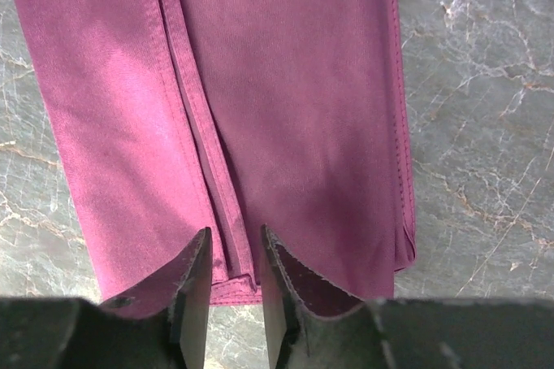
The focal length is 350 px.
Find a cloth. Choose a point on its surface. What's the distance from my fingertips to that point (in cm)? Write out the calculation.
Where the fingertips would meet: at (235, 235), depth ≈ 15.0 cm
Cloth: at (225, 106), depth ≈ 16.3 cm
Ahead = object depth - fingertip depth = 16.3 - 15.0 = 1.3 cm
Right of the fingertips ≈ -0.5 cm
Down from the fingertips ≈ -5.9 cm
Straight-line distance = √(ahead² + right² + down²) = √(1.3² + (-0.5)² + (-5.9)²) = 6.1 cm
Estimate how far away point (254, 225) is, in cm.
17.1
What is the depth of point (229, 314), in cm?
19.0
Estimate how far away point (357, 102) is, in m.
0.153
